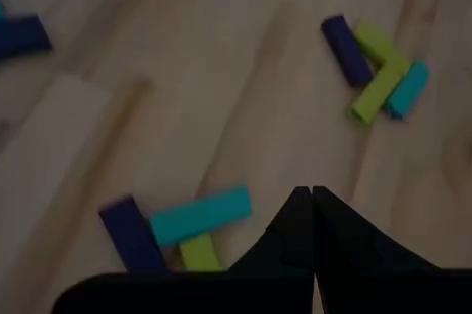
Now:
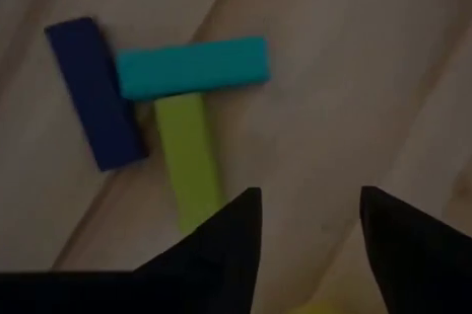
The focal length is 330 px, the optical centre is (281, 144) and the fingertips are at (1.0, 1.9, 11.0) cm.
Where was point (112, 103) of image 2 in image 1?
[149, 250]
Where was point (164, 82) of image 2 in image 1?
[185, 230]
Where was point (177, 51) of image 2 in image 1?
[191, 208]
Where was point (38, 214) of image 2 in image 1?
out of view
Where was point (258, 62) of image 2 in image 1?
[244, 203]
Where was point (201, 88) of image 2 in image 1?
[209, 228]
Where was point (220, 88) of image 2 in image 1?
[221, 225]
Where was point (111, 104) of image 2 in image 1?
[148, 251]
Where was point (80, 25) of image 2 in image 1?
[126, 204]
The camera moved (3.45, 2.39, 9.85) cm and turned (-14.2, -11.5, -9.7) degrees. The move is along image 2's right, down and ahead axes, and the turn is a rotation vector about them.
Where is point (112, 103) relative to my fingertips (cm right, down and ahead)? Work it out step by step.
In image 1: (149, 250)
Lens distortion: small
Corrected for the turn = (149, 250) rotated by (14.2, 11.5, 9.7) degrees = (217, 146)
Parallax in x = 217 − 112 = 105 px
Pixels from centre = 217 − 281 = -64 px
Depth = (focal length × move right − pixels from centre × move ahead) / parallax = (330 × 3.45 − (-64) × 9.85) / 105 = (1138.5 − (-630.4)) / 105 = 1768.9 / 105 = 16.8 cm
Right of the camera = (x − centre x) × depth / focal length = (112 − 281) × 16.8 / 330 = -8.6 cm
Down from the camera = (y − centre y) × depth / focal length = (103 − 144) × 16.8 / 330 = -2.1 cm
From the fingertips = (right, down, depth) − fingertips = (-8.6, -2.1, 16.8) − (1.0, 1.9, 11.0) = (-9.6, -4.0, 5.8) cm
Between the fingers? no
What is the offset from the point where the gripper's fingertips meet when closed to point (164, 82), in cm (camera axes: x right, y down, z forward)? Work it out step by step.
In image 1: (185, 230)
Lens distortion: small
Corrected for the turn = (185, 230) rotated by (14.2, 11.5, 9.7) degrees = (250, 134)
Parallax in x = 250 − 164 = 86 px
Pixels from centre = 250 − 281 = -31 px
Depth = (focal length × move right − pixels from centre × move ahead) / parallax = (330 × 3.45 − (-31) × 9.85) / 86 = (1138.5 − (-305.35)) / 86 = 1443.85 / 86 = 16.8 cm
Right of the camera = (x − centre x) × depth / focal length = (164 − 281) × 16.8 / 330 = -6.0 cm
Down from the camera = (y − centre y) × depth / focal length = (82 − 144) × 16.8 / 330 = -3.2 cm
From the fingertips = (right, down, depth) − fingertips = (-6.0, -3.2, 16.8) − (1.0, 1.9, 11.0) = (-7.0, -5.1, 5.8) cm
Between the fingers? no
